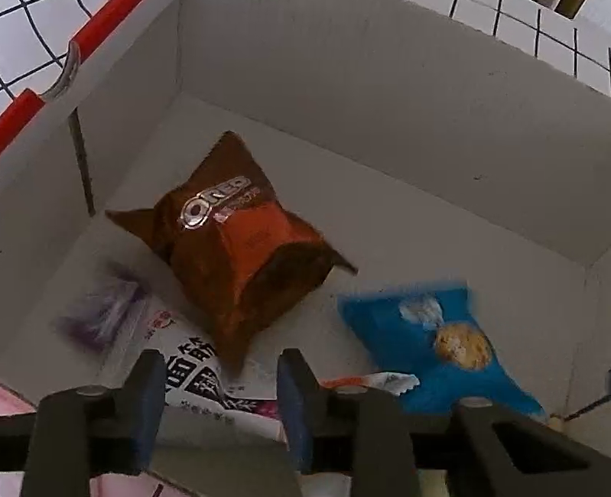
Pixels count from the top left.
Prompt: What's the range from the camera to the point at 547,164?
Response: Roughly 10.9 inches.

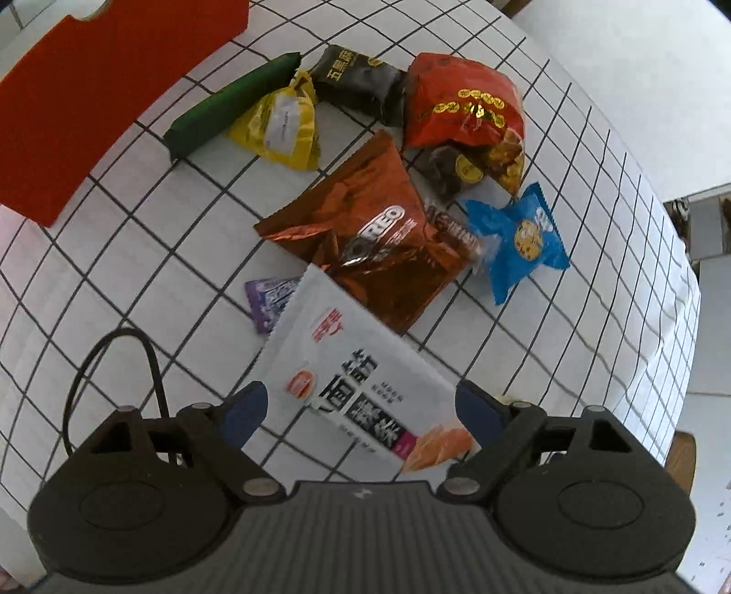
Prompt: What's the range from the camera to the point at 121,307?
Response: Roughly 6.3 inches.

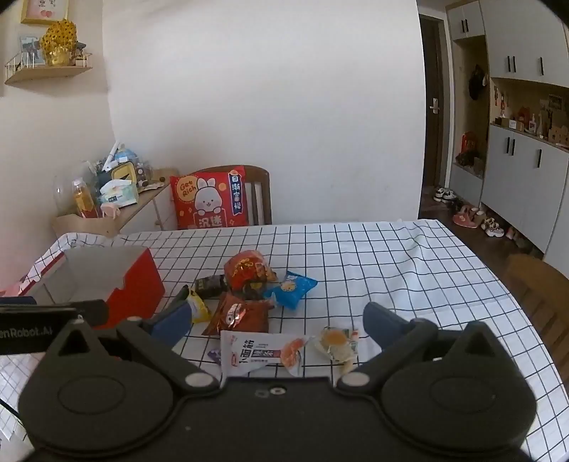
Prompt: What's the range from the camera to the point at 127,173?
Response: Roughly 40.9 inches.

